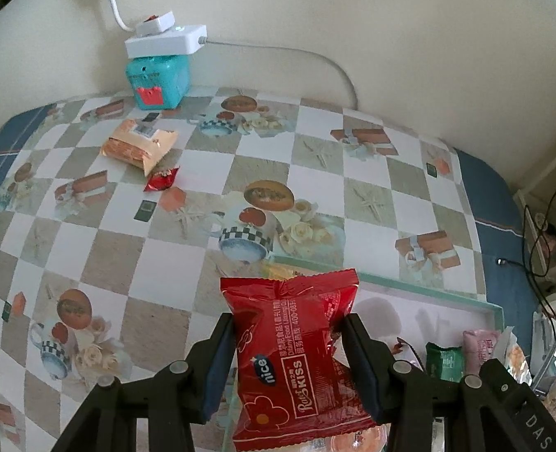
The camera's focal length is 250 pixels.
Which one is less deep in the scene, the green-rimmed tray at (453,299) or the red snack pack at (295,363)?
The red snack pack

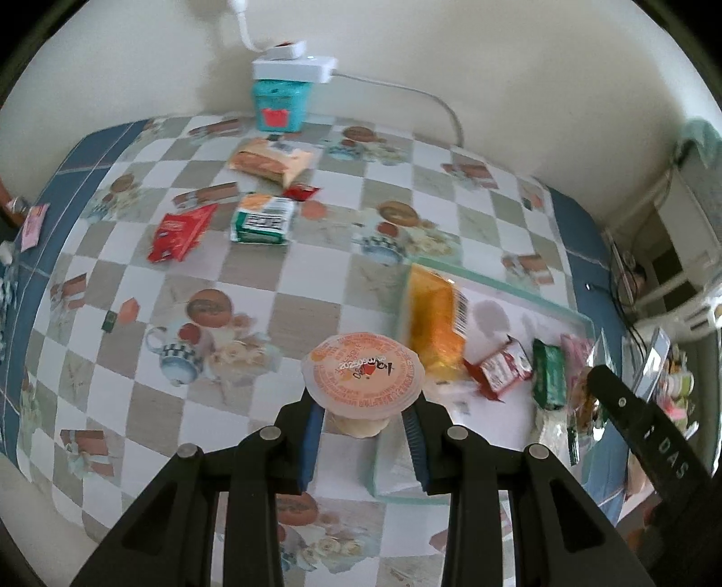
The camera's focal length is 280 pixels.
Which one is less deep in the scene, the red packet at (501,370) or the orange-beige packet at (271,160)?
The red packet

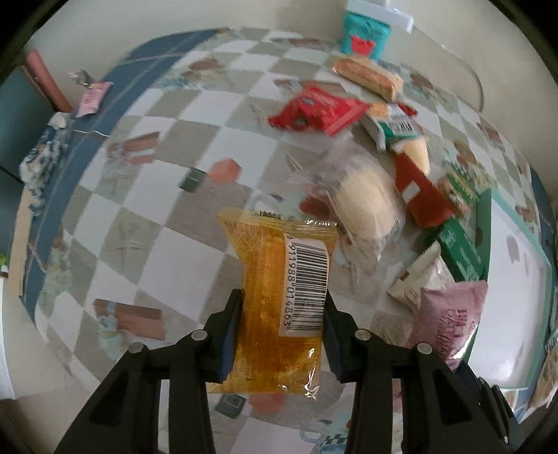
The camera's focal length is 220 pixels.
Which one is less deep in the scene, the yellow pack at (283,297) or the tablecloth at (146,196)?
The yellow pack

